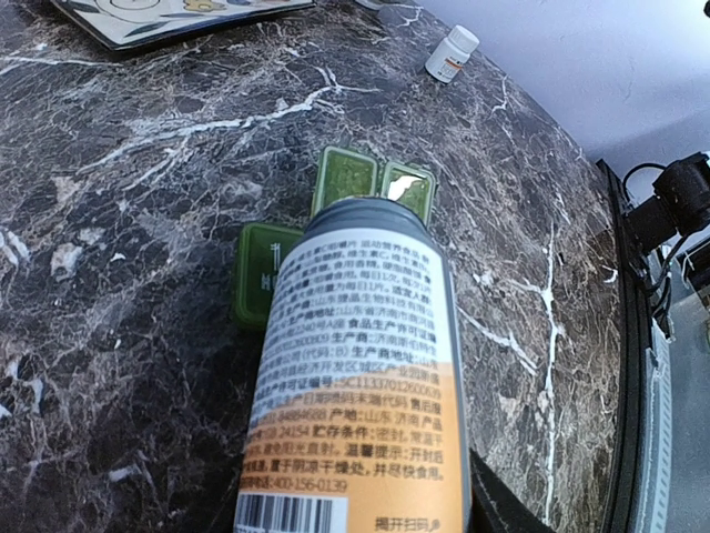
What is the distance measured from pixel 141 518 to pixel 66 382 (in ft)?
0.17

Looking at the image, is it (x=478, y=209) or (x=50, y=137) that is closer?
(x=50, y=137)

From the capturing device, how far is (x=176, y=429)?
0.11 m

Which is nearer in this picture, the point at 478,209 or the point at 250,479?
the point at 250,479

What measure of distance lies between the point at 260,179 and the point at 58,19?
203 millimetres

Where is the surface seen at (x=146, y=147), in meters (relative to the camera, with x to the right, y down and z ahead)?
(-0.097, -0.059, 0.162)

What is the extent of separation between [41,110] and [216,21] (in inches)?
5.04

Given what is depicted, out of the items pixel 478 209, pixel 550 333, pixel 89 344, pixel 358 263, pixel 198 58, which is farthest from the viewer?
pixel 478 209

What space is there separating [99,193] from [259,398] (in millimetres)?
123

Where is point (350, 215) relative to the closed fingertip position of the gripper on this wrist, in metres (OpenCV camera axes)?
(-0.001, -0.068, 0.007)

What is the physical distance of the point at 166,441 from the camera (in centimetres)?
11.1

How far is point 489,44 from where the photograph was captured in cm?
54.9

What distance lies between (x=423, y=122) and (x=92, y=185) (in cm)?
24.3

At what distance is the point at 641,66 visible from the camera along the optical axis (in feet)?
1.43

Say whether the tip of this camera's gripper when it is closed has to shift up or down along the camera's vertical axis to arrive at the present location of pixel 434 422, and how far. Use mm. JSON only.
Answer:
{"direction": "up", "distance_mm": 25}

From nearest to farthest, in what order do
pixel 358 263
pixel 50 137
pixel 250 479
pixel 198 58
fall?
1. pixel 250 479
2. pixel 358 263
3. pixel 50 137
4. pixel 198 58

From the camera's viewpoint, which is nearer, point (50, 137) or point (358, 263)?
point (358, 263)

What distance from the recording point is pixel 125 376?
114mm

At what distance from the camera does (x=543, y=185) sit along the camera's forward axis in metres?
0.35

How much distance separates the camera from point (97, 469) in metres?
0.09

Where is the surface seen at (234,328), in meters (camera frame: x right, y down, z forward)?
(-0.043, 0.023, 0.142)

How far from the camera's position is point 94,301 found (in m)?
0.12

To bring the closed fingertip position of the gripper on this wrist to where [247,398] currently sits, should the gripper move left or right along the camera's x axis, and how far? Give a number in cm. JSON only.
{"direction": "left", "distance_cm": 3.9}

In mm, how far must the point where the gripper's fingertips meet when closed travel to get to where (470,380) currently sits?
110

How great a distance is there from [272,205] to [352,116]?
0.357 feet

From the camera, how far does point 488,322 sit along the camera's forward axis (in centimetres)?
20.9

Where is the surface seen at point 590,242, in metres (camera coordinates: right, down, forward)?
(0.259, -0.027, 0.346)
